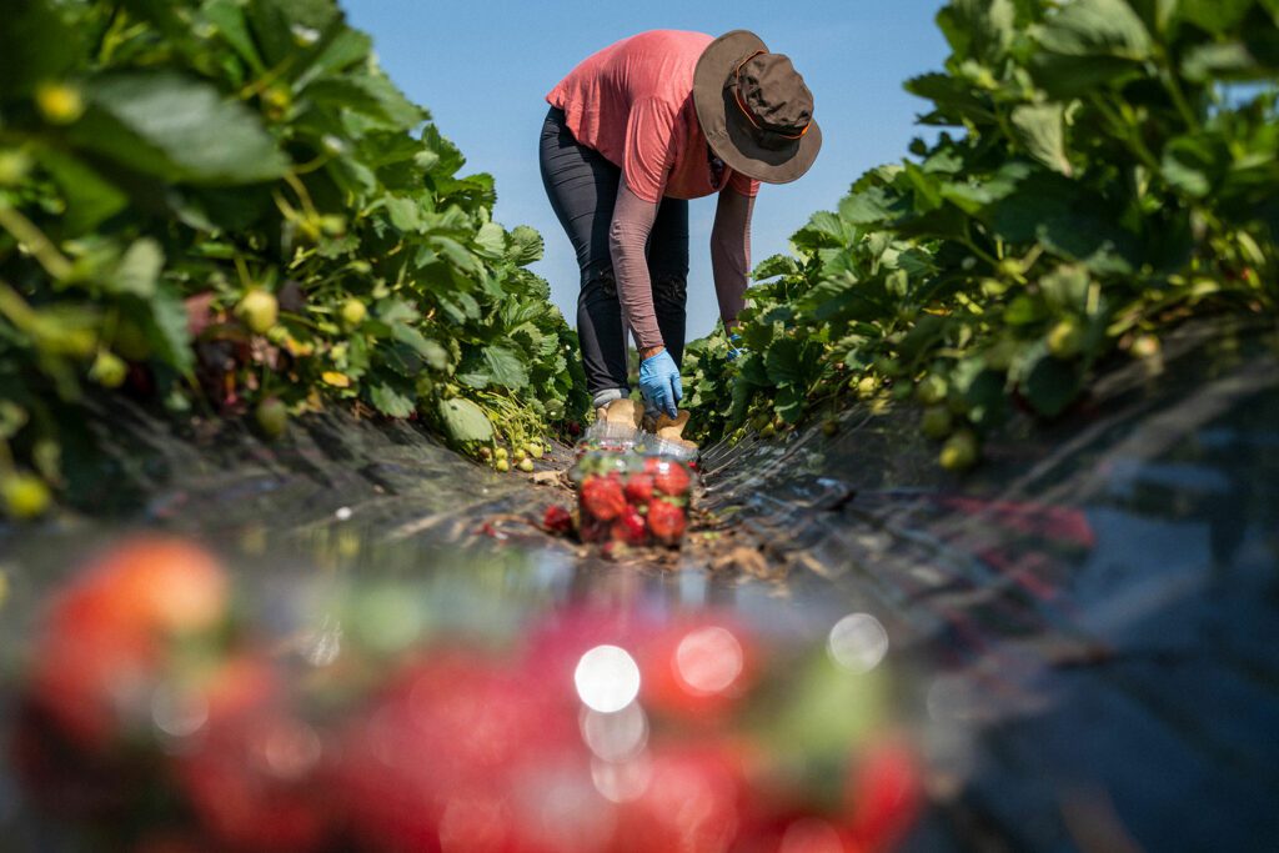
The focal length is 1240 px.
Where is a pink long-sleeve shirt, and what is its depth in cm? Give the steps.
Pixel: (656, 160)
Edges: (623, 40), (726, 319)
Span in pixels = √((726 − 623)² + (319 − 40)²) = 297 px
Real span ≈ 65.4 cm
Depth = focal length × real span / span in pixels = 1240 × 65.4 / 297 = 273.1 cm
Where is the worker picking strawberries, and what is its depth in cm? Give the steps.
Pixel: (647, 187)
Edges: (601, 417), (708, 38)
Span in pixels = √((708 − 601)² + (417 − 38)²) = 394 px
Real span ≈ 88.8 cm
Depth = focal length × real span / span in pixels = 1240 × 88.8 / 394 = 279.5 cm
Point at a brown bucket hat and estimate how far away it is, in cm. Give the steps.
Pixel: (755, 109)
Edges: (716, 39), (795, 179)
Span in pixels = √((795 − 716)² + (179 − 39)²) = 161 px
Real span ≈ 34.2 cm
Depth = focal length × real span / span in pixels = 1240 × 34.2 / 161 = 263.4 cm
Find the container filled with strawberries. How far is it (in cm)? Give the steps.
Pixel: (627, 500)
Edges: (547, 511), (691, 495)
Span in pixels = √((691 − 547)² + (511 − 495)²) = 145 px
Real span ≈ 18.7 cm
Depth = focal length × real span / span in pixels = 1240 × 18.7 / 145 = 159.9 cm
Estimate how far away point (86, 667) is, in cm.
108.4
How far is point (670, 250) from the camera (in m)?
3.063
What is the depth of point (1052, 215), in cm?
138.4
